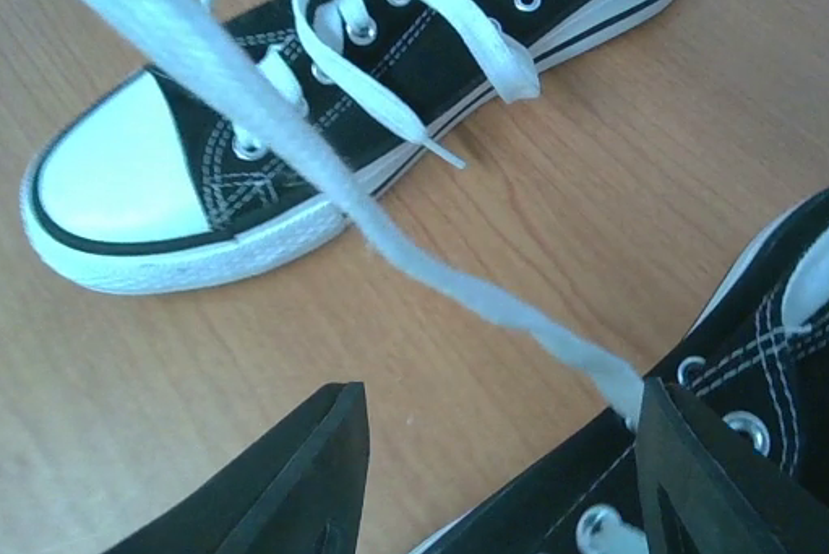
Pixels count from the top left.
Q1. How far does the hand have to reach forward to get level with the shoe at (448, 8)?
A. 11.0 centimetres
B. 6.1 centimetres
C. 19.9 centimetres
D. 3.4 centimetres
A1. A

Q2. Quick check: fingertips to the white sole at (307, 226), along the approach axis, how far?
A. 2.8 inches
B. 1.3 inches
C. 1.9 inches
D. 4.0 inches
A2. D

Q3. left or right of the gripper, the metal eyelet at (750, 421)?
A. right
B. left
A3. A

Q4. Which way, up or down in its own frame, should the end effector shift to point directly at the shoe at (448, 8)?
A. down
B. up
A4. B

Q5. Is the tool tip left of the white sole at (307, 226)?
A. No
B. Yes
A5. A

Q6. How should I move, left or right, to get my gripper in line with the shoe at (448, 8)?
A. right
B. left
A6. B

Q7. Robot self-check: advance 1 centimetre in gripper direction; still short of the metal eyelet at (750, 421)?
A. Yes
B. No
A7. A

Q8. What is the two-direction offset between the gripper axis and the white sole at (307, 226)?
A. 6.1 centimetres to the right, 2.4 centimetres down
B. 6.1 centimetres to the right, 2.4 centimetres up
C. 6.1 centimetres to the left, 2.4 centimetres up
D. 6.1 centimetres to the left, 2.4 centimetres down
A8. D

